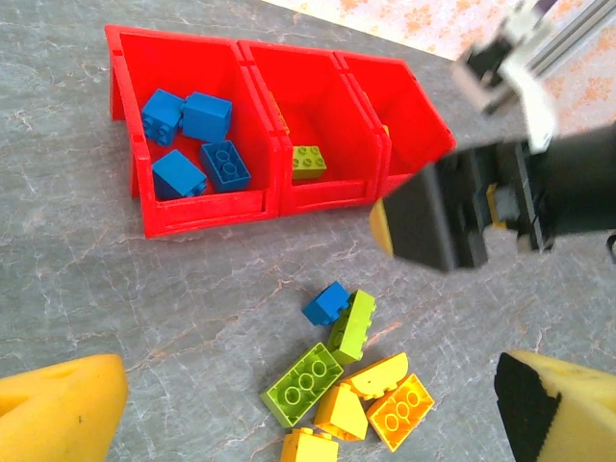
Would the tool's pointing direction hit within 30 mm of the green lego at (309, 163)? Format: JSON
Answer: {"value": false}
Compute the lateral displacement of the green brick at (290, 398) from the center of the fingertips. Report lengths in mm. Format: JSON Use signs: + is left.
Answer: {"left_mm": 14}
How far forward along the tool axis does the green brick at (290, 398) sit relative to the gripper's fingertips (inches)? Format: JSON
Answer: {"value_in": 5.6}
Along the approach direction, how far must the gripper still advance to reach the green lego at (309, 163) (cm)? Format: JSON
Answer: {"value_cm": 34.0}
